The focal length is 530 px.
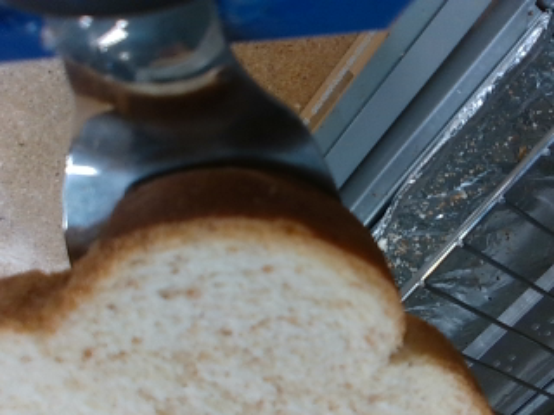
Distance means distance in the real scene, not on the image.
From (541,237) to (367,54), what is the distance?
13.0cm

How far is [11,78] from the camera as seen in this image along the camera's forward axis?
0.242 metres

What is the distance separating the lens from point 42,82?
24.5cm

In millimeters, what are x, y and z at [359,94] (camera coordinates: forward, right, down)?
(204, 28, -43)

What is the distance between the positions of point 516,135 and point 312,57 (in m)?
0.101

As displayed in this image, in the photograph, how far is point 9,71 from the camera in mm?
240

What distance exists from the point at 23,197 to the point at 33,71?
0.067 meters

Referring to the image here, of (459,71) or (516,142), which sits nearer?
(459,71)

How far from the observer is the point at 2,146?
25.7cm

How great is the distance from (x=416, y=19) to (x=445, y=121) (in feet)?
0.126

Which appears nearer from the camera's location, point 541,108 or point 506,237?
point 541,108

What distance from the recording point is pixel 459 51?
0.196 m

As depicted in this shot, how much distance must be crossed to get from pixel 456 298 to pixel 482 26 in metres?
0.136

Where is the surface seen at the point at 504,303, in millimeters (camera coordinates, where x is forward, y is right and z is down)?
(273, 112, 50)

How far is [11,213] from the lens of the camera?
27.6 cm

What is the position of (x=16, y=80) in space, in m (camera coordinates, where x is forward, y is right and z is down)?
(0.243, -0.122, -0.057)

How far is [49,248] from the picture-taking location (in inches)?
11.40

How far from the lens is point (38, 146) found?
0.854 ft

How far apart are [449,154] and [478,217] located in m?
0.059

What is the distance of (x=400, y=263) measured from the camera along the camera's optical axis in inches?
9.78

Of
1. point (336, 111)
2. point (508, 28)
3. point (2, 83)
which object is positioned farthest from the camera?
point (2, 83)

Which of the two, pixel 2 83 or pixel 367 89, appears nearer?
pixel 367 89

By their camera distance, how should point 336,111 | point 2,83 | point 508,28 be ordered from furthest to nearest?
1. point 2,83
2. point 336,111
3. point 508,28
